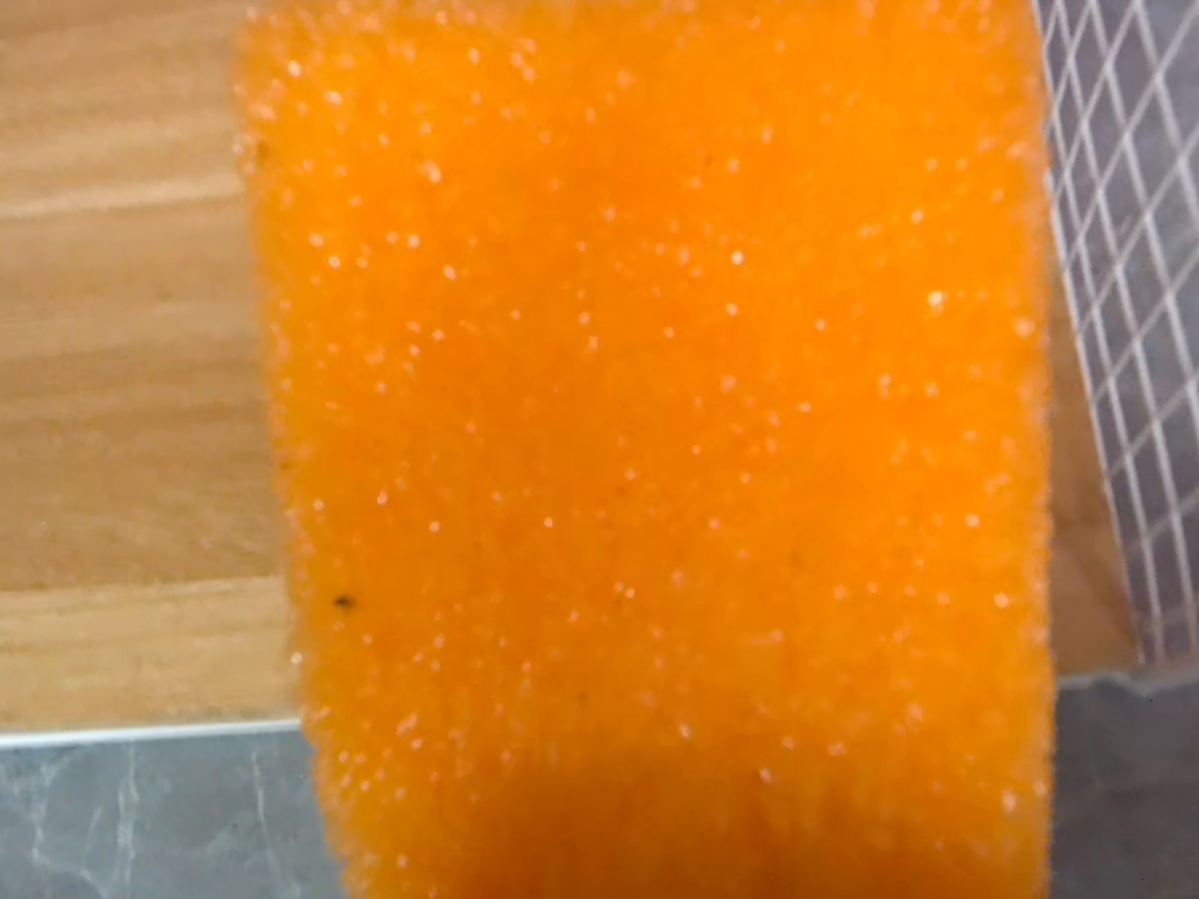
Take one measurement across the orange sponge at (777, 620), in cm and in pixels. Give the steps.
True span ≈ 5.8 cm
Edge pixels: (302, 665), (1046, 595)
Span in the image = sqrt((1046 - 302)^2 + (665 - 595)^2) = 747 px
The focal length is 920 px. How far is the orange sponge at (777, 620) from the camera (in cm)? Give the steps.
Distance = focal length * true span / span in the image = 920 * 5.8 / 747 = 7.1 cm
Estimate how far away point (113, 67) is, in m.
0.204
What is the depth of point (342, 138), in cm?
6.8
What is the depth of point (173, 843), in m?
0.162
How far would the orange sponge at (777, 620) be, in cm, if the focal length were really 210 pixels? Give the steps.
Distance = focal length * true span / span in the image = 210 * 5.8 / 747 = 1.6 cm
